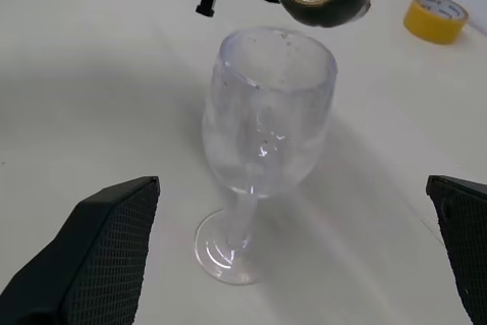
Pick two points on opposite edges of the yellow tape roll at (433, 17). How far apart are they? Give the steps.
Actual size: about 8.0 cm
Opposite edges: (410, 7), (460, 30)
Size in the image = sqrt((460 - 410)^2 + (30 - 7)^2) = 55 px
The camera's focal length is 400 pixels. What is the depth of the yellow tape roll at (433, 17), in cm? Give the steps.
Distance from the camera = focal length * actual size / size in the image = 400 * 8.0 / 55 = 58.2 cm
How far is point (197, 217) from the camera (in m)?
0.33
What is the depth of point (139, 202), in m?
0.09
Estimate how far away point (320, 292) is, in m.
0.31
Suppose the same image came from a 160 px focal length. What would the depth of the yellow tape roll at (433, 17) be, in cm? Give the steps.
Distance from the camera = focal length * actual size / size in the image = 160 * 8.0 / 55 = 23.3 cm
